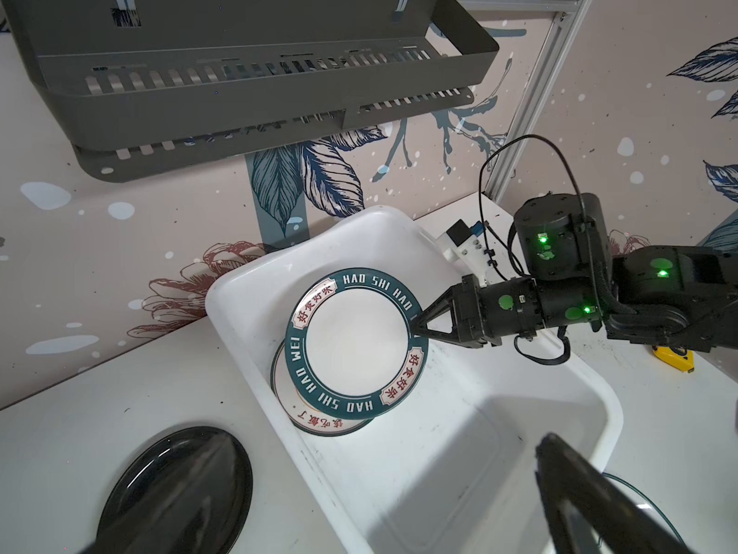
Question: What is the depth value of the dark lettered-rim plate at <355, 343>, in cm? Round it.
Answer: 40cm

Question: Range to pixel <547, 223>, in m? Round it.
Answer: 0.26m

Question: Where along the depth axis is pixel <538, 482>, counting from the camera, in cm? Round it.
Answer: 9cm

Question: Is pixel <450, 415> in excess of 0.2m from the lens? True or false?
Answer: True

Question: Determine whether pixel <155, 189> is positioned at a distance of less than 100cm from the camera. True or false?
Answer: True

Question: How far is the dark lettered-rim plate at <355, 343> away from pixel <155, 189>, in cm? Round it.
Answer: 30cm

